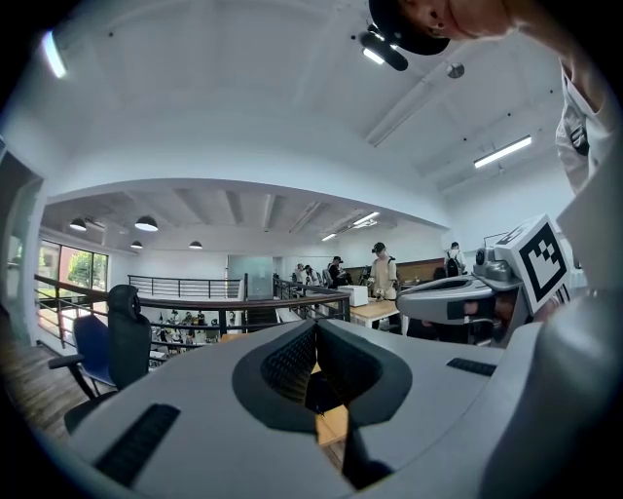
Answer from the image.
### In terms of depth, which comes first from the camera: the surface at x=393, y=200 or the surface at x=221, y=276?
surface at x=393, y=200

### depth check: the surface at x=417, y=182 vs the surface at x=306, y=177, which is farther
surface at x=417, y=182

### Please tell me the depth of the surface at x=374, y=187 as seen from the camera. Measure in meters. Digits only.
1.97

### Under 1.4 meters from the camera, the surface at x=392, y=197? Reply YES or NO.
NO

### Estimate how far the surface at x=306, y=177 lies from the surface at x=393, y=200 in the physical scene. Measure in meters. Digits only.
1.46

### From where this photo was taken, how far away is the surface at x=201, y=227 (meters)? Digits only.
5.29

